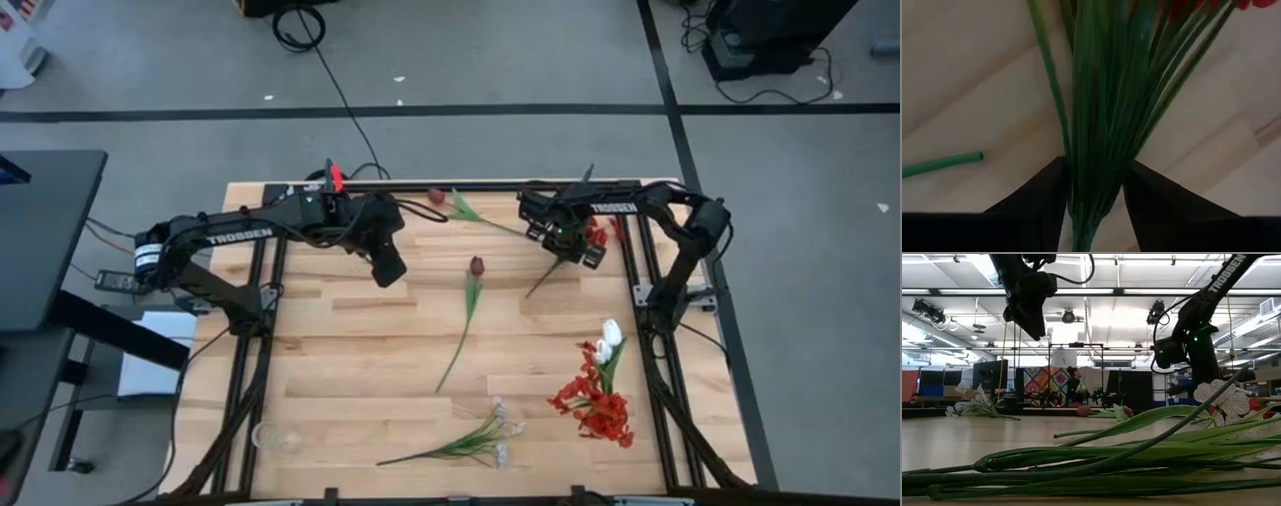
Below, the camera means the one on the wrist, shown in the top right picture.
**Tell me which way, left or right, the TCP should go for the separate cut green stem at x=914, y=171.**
Left.

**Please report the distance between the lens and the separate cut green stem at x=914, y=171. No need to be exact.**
Around 9 centimeters.

